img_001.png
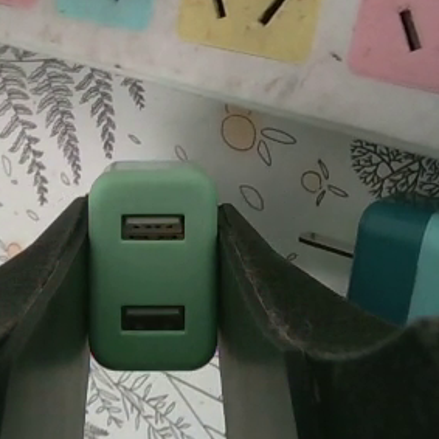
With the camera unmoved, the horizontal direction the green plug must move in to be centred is right.
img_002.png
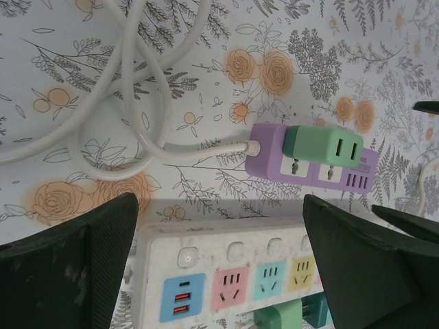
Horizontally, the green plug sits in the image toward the right.
